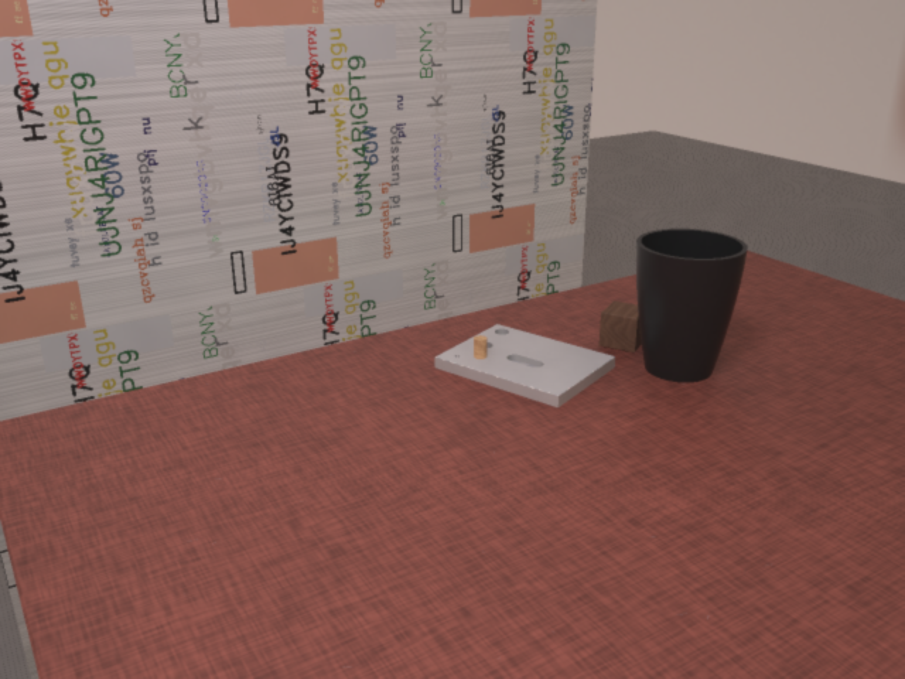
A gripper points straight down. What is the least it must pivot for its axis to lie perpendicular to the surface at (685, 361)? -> 79 degrees.
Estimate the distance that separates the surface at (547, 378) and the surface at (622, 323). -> 12.4 cm.
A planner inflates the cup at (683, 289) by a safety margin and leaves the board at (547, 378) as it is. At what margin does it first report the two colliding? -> 2.7 cm.
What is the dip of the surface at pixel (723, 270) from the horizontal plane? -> 87 degrees.
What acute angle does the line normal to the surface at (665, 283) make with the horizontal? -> 5 degrees.
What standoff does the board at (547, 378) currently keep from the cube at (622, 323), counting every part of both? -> 3.7 cm.
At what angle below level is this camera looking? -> 23 degrees.
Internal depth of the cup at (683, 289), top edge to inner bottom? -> 12.5 cm.
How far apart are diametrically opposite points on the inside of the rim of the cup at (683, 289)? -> 9.2 cm.
